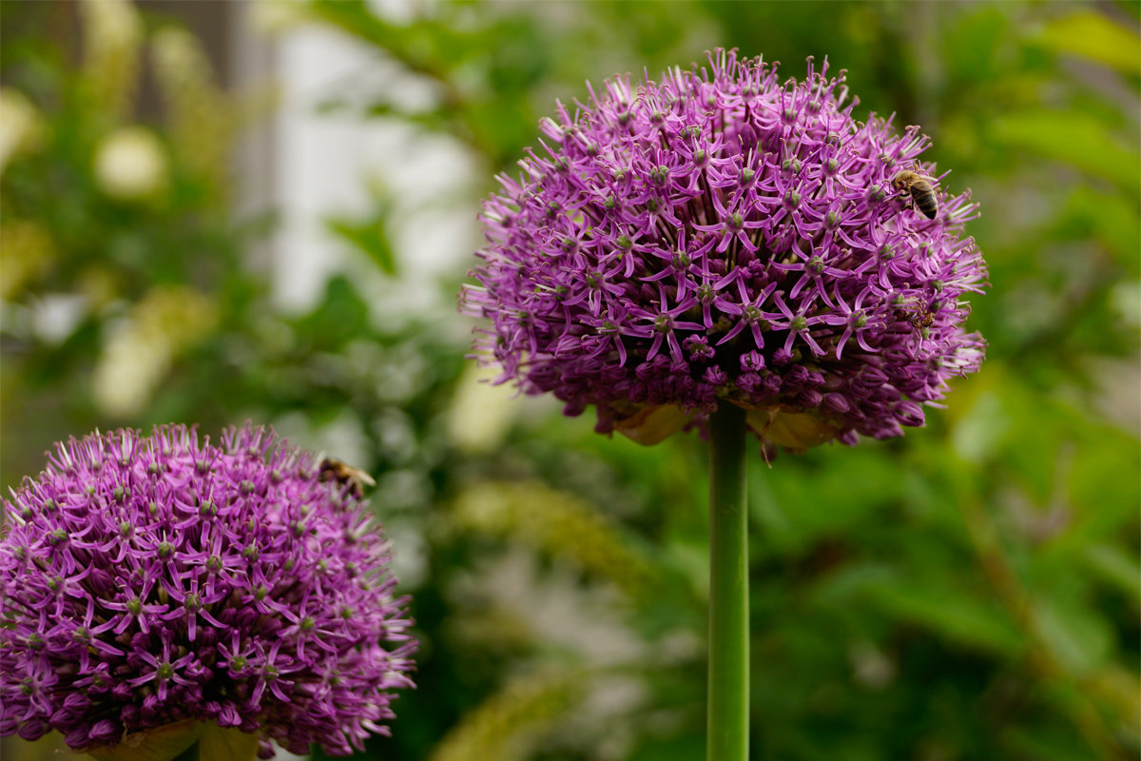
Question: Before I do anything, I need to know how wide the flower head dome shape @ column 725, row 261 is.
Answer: 4.4 inches

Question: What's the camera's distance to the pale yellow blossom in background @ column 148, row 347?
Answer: 24.5 inches

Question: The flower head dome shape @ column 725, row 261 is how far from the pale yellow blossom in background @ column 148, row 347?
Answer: 13.4 inches

